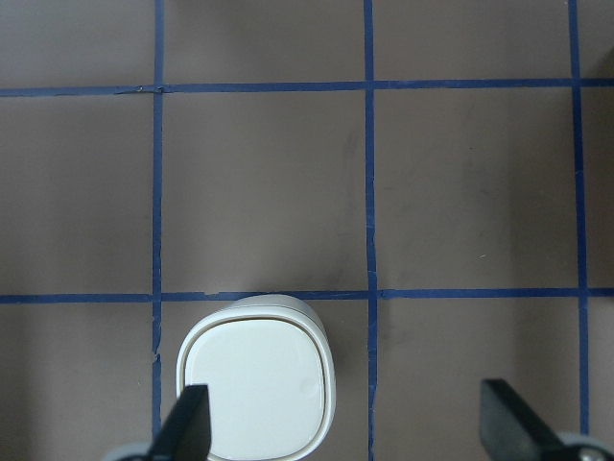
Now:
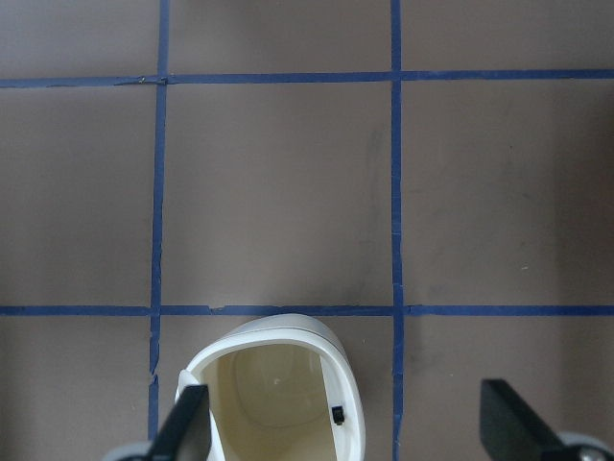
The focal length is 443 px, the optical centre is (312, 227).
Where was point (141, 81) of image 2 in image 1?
[139, 90]
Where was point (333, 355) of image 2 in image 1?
[313, 331]
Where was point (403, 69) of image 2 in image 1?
[375, 79]
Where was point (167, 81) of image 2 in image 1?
[163, 90]
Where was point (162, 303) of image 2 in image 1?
[162, 290]
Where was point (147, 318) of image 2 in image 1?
[149, 304]
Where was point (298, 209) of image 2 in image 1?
[283, 206]
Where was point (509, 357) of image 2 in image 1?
[469, 334]
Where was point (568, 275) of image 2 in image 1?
[521, 261]
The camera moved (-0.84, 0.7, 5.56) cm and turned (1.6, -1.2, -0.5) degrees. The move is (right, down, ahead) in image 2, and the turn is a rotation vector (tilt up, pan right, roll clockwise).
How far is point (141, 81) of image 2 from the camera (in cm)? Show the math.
Match in image 1: (139, 90)
Lens distortion: small
Without the rotation = (139, 90) rotated by (-1.6, 1.2, 0.5) degrees = (152, 103)
Shift in y = 103 - 81 = 22 px
Pixels from centre = 103 - 227 = -124 px
Depth = (focal length × move down - pixels from centre × move ahead) / shift = (443 × 0.7 - (-124) × 5.56) / 22 = (310.1 - (-689.44)) / 22 = 999.54 / 22 = 45.4 cm
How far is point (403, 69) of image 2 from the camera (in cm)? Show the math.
Match in image 1: (375, 79)
Lens distortion: small
Without the rotation = (375, 79) rotated by (-1.6, 1.2, 0.5) degrees = (385, 93)
Shift in y = 93 - 69 = 24 px
Pixels from centre = 93 - 227 = -134 px
Depth = (focal length × move down - pixels from centre × move ahead) / shift = (443 × 0.7 - (-134) × 5.56) / 24 = (310.1 - (-745.04)) / 24 = 1055.14 / 24 = 44.0 cm
